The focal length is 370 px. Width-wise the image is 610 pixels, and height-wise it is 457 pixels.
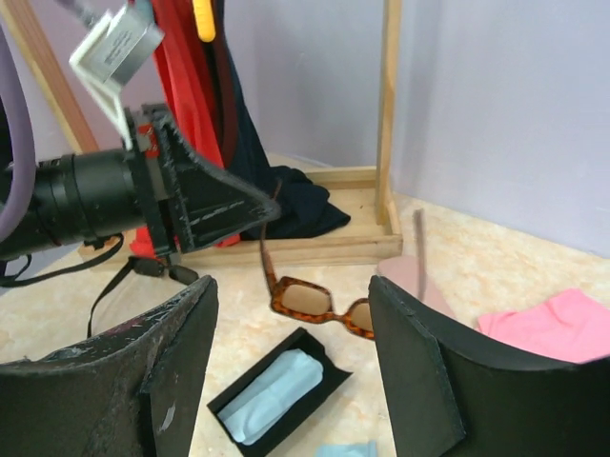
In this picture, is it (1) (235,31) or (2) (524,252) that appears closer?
(2) (524,252)

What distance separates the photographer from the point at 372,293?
141 millimetres

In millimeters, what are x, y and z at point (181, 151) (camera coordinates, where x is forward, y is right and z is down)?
(242, -80, -52)

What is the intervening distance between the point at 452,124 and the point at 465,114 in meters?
0.028

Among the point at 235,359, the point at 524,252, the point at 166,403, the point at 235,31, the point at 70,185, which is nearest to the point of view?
the point at 166,403

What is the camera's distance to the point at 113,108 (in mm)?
210

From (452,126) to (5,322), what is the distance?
0.831 metres

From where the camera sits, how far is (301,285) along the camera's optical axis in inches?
15.55

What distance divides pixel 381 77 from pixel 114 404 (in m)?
0.570

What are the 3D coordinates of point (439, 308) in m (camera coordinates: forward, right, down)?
(0.535, 0.194, 0.111)

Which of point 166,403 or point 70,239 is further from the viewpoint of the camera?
point 70,239

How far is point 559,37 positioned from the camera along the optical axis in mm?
498

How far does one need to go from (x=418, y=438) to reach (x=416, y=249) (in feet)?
1.983

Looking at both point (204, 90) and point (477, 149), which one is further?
point (477, 149)

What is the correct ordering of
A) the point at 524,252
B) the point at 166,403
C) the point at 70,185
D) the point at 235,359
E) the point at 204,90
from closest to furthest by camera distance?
the point at 166,403, the point at 70,185, the point at 204,90, the point at 235,359, the point at 524,252

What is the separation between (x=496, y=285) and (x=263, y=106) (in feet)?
2.119

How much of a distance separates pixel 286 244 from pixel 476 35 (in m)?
0.434

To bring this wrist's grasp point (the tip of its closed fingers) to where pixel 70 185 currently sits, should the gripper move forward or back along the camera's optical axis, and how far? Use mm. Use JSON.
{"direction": "forward", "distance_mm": 75}

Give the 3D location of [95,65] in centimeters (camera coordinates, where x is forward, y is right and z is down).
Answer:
(19.6, -11.1, -8.8)

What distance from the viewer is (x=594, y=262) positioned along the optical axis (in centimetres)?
61.4

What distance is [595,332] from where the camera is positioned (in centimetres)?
49.2

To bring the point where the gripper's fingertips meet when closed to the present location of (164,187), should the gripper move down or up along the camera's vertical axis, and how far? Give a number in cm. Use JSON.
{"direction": "up", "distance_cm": 4.8}

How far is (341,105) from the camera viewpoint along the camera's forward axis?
2.533 ft

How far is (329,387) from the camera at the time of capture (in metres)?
0.468

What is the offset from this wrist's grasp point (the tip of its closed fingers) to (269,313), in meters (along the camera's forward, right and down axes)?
(0.438, -0.052, 0.109)

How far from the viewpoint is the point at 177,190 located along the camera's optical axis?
0.245 meters

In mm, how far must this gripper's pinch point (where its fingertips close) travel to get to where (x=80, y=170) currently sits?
167
